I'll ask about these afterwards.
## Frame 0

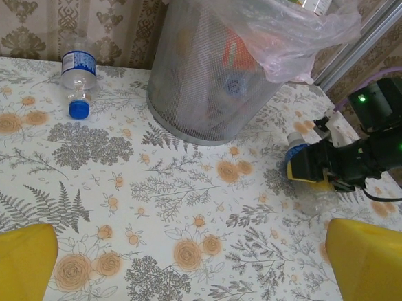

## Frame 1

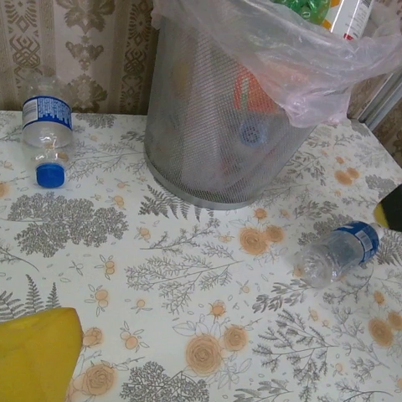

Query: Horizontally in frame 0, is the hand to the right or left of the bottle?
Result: Right
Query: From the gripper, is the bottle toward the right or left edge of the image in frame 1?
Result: Right
